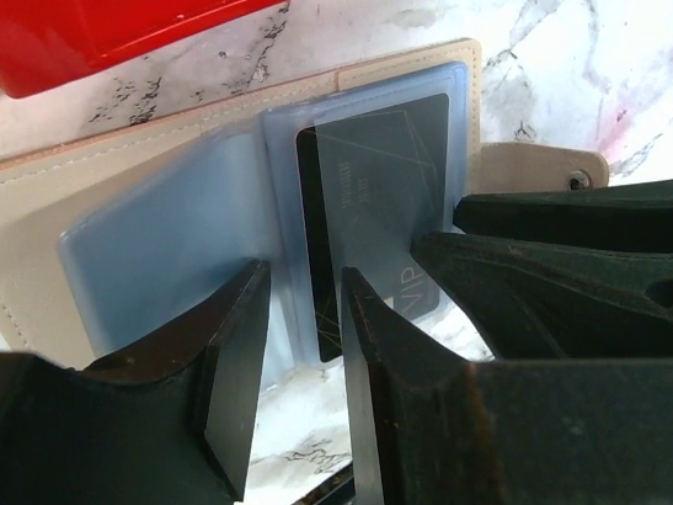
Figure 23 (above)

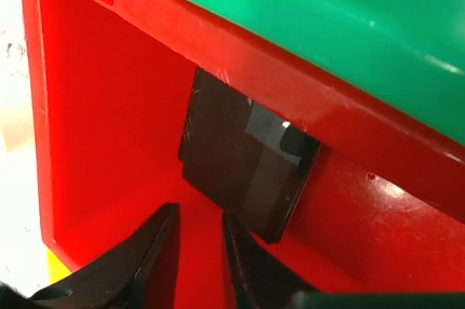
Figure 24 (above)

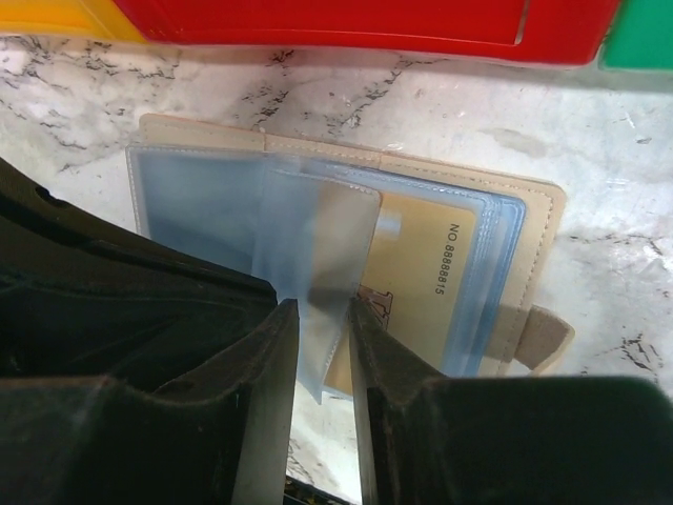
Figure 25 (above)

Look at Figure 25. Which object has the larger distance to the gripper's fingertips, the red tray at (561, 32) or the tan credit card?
red tray

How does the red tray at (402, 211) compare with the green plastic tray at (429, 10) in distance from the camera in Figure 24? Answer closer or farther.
farther

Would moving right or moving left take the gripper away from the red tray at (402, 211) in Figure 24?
left

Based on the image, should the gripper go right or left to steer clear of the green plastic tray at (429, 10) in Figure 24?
left

